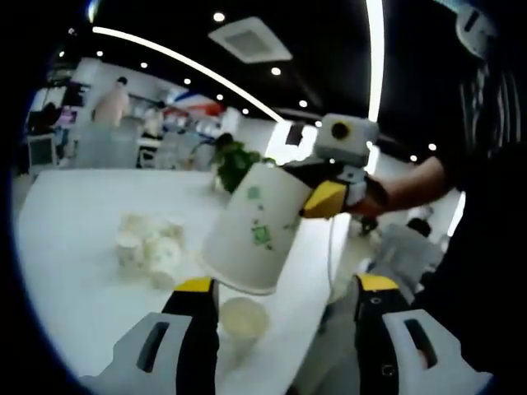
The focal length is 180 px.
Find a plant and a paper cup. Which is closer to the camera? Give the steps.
Plant: at (235, 160), depth ≈ 76.5 cm
Paper cup: at (245, 248), depth ≈ 10.2 cm
Compare the depths: 10.2 < 76.5
Answer: paper cup
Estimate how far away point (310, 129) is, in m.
5.33
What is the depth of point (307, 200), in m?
0.13
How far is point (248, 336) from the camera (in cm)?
16.3
